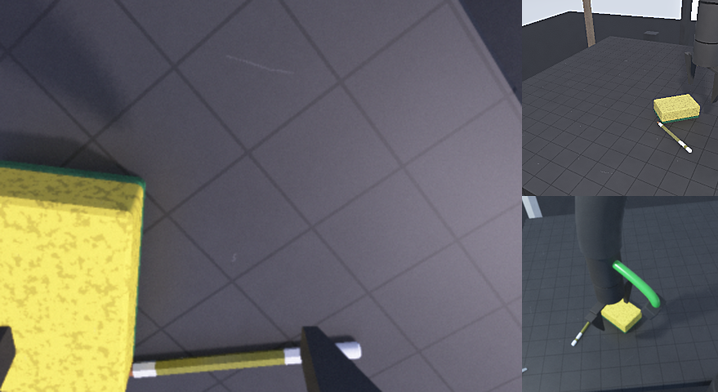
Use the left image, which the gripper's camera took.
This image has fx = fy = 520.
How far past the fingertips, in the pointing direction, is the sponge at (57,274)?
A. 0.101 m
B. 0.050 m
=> B. 0.050 m
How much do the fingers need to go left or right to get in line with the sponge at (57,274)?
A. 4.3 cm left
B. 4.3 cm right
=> A. 4.3 cm left
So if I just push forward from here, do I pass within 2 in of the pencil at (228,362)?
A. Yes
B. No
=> B. No
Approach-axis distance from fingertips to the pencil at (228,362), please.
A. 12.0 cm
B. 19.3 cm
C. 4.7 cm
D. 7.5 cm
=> D. 7.5 cm
